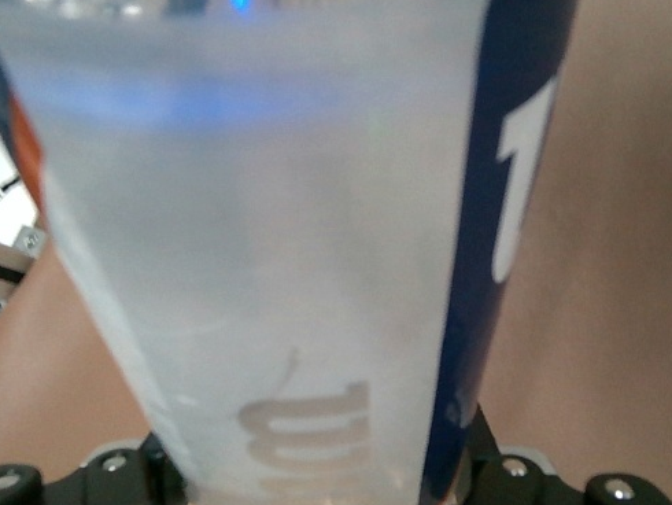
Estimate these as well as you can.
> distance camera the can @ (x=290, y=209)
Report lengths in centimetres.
approximately 7.4 centimetres
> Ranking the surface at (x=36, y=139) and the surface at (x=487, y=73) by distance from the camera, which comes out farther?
the surface at (x=487, y=73)
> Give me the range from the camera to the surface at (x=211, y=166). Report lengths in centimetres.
approximately 6.9 centimetres
